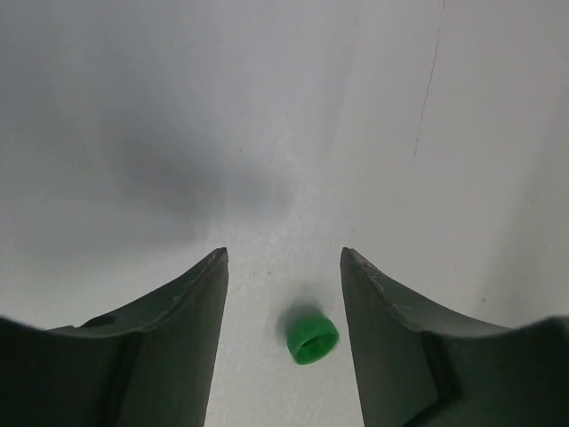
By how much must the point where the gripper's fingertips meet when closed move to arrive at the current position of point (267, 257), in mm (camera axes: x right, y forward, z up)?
(-8, 27, -3)

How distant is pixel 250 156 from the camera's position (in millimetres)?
153

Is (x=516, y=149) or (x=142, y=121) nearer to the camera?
(x=142, y=121)

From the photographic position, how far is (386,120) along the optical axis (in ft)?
0.578

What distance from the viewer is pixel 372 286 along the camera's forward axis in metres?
0.101

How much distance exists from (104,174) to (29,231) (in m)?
0.034

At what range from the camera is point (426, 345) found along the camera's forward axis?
61 millimetres

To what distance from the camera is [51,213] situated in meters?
0.128

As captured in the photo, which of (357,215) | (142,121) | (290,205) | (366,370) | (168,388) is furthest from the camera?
(357,215)

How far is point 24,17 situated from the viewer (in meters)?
0.105

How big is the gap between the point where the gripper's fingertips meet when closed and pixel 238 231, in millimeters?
28

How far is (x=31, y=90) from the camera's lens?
0.112 meters

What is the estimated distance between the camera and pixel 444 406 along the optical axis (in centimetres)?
6.1

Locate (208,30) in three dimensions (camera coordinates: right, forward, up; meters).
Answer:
(-0.029, 0.127, 0.068)

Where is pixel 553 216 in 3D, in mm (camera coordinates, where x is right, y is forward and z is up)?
(217, 281, 0)

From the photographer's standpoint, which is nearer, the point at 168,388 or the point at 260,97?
the point at 168,388

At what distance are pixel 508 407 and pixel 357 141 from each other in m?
0.143

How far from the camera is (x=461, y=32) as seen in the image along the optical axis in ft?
0.577

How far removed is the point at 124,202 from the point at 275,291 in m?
0.089

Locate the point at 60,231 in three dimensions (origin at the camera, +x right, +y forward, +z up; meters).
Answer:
(-0.086, 0.131, -0.006)

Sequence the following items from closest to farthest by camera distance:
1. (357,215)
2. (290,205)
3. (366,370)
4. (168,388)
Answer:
(168,388) < (366,370) < (290,205) < (357,215)

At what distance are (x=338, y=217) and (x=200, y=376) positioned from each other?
0.352 feet

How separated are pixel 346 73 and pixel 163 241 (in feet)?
0.363

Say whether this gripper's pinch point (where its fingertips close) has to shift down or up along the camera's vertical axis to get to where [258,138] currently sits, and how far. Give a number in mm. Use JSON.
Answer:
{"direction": "up", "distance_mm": 51}

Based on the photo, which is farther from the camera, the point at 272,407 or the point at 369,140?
the point at 272,407

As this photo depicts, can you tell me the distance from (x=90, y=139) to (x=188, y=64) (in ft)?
0.147

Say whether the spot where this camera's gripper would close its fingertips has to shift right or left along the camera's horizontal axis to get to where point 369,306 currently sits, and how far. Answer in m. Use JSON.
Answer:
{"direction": "right", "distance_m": 0.026}
